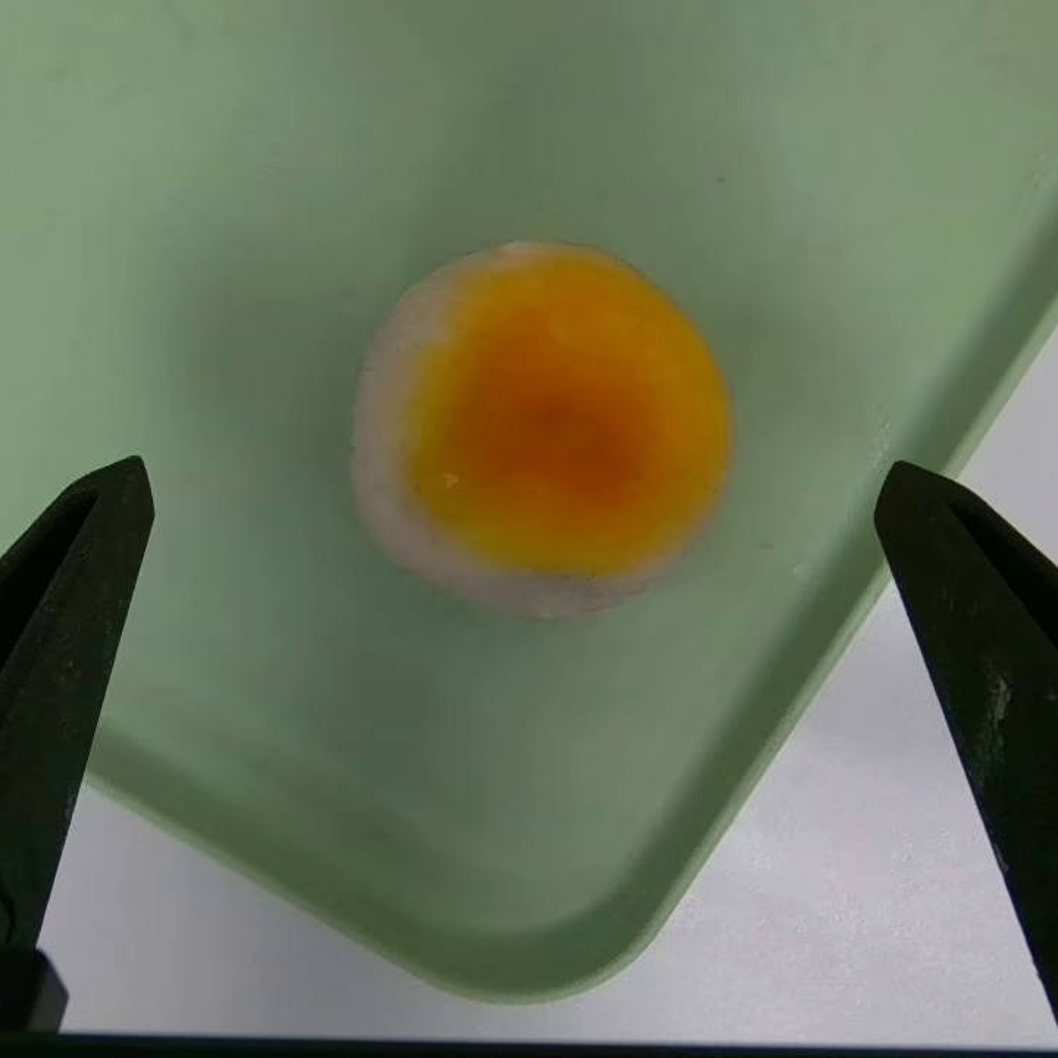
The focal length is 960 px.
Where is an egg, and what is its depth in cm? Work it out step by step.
Location: (541, 457)
Opposite edges: (371, 343), (710, 513)
Apparent span = sqrt((710 - 371)^2 + (513 - 343)^2) = 379 px
Actual span ≈ 6.4 cm
Depth = focal length * actual span / apparent span = 960 * 6.4 / 379 = 16.2 cm
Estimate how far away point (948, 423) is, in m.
0.178
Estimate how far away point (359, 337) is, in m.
0.189
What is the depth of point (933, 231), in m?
0.176
